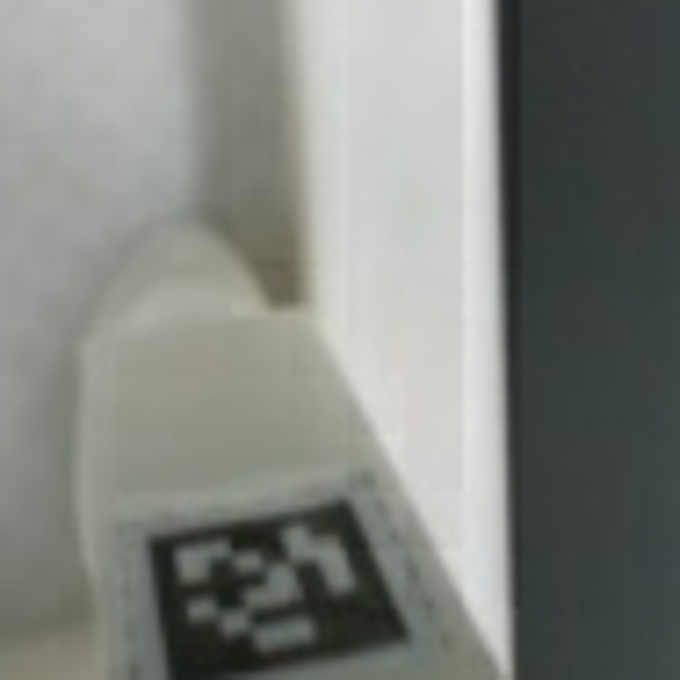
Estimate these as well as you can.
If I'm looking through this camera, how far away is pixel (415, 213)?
I'd estimate 163 mm.
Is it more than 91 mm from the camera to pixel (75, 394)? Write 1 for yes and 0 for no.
1
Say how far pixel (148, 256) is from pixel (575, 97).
Just about 73 mm.
